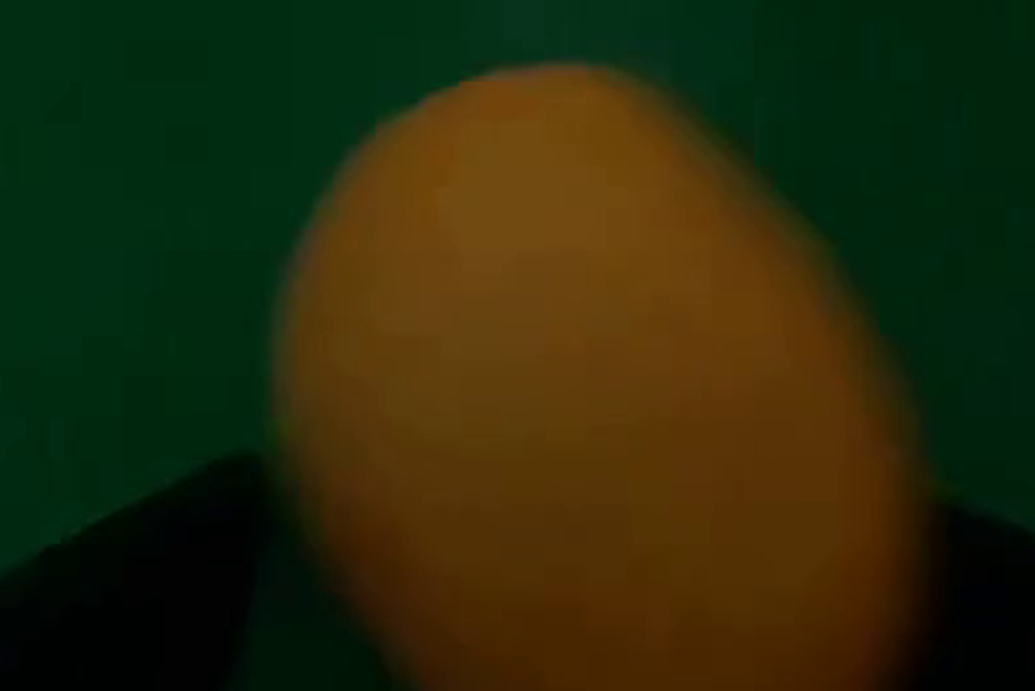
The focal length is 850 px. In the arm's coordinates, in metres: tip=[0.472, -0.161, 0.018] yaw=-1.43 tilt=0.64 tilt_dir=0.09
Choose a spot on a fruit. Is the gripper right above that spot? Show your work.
Fruit: pixel (589, 421)
Spot straight below the gripper: (544, 500)
Gap right in the image: about -0.001 m
Gap up in the image: about 0.002 m
Image right, in the arm's axes = (cos(yaw), sin(yaw)) = (cos(-1.43), sin(-1.43)) = (0.140, -0.990)
Image up, in the arm's axes = (-sin(yaw), cos(yaw)) = (0.990, 0.140)
Move = gap right * image right + gap up * image up = -0.001 * (0.140, -0.990) + 0.002 * (0.990, 0.140) = (0.002, 0.001) m
New position = tip + move = (0.472, -0.161) + (0.002, 0.001) = (0.474, -0.160) m
Length of the move = sqrt(0.002^2 + 0.001^2) = 0.002 m
Lined up (within 0.02 m)? 0.002 < 0.02, so yes
